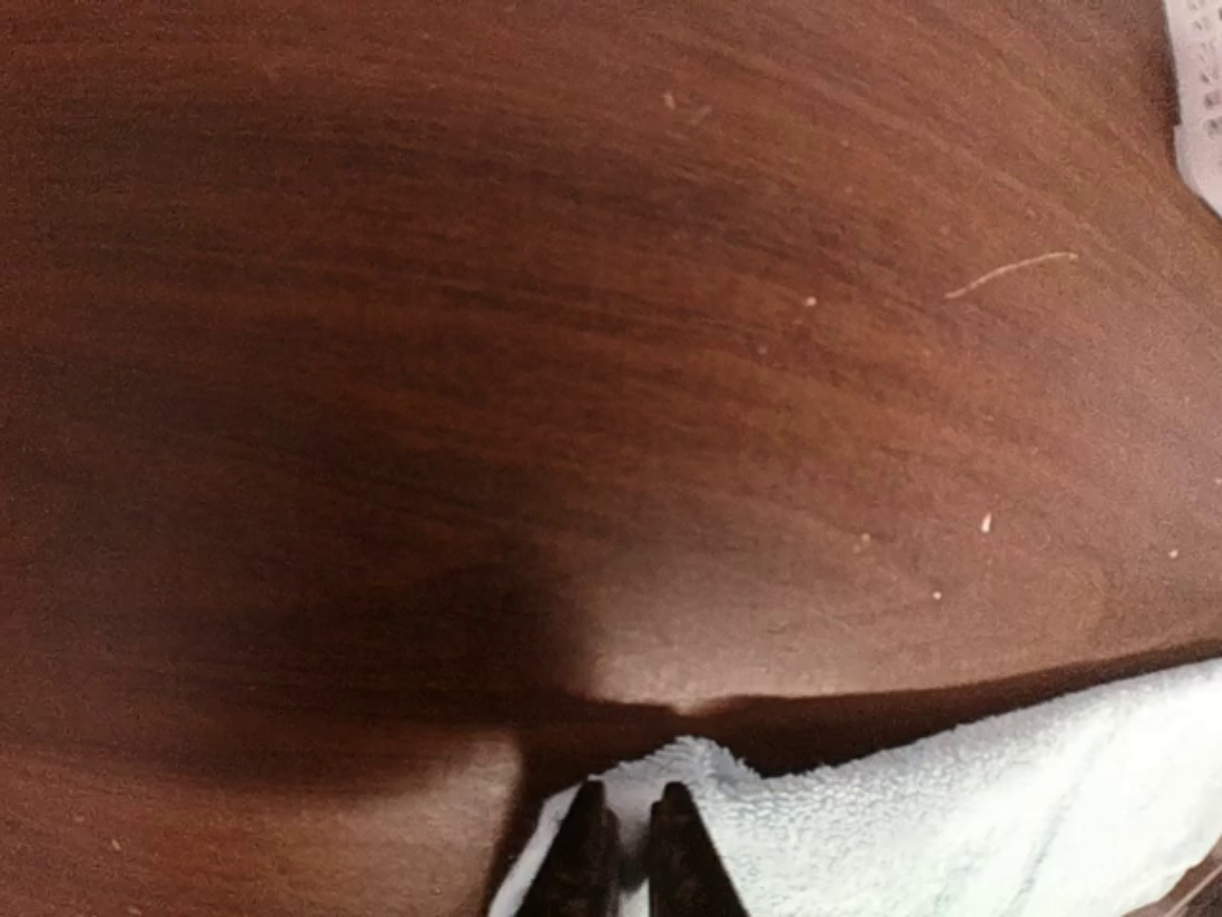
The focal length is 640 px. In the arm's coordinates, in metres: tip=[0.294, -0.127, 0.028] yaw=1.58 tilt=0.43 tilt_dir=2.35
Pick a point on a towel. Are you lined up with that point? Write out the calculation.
Towel: pixel (1075, 803)
Spot straight below the gripper: (596, 745)
Offset right in the picture ~ 0.165 m
Offset up in the picture ~ -0.068 m
Picture right, in the arm's axes = (cos(yaw), sin(yaw)) = (cos(1.58), sin(1.58)) = (-0.009, 1.000)
Picture up, in the arm's axes = (-sin(yaw), cos(yaw)) = (-1.000, -0.009)
Move = offset right * picture right + offset up * picture up = 0.165 * (-0.009, 1.000) + (-0.068) * (-1.000, -0.009) = (0.067, 0.166) m
Goal = tip + move = (0.294, -0.127) + (0.067, 0.166) = (0.361, 0.039) m
Length of the move = sqrt(0.067**2 + 0.166**2) = 0.179 m
Lined up (within 0.02 m)? 0.179 >= 0.02, so no
